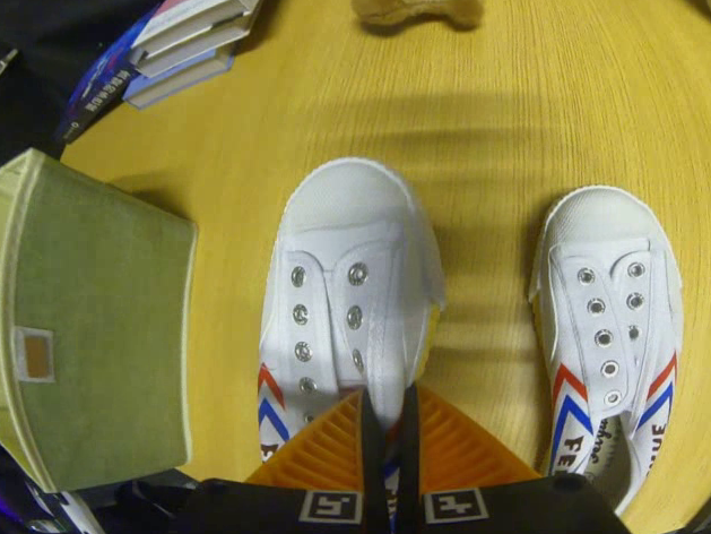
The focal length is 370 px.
closer one? pixel column 393, row 162 / pixel column 609, row 253
Return JSON.
Answer: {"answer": "pixel column 609, row 253"}
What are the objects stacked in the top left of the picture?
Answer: A few books
How far apart are pixel column 449, row 205 and pixel column 336, row 100 in real space, point to point in inches? Return JSON.
Answer: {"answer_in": 6.1}
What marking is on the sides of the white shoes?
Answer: The sides have red and blue V-shaped stripes.
From where this photo was taken, how far away is the round yellow wooden table at column 679, row 164 in inches? Return JSON.
Answer: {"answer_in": 6.9}
Using depth, how far is pixel column 642, row 257 from the round yellow wooden table at column 679, row 164 in inches? Return JSON.
Answer: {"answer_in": 4.6}
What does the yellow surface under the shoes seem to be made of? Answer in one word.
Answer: Wood
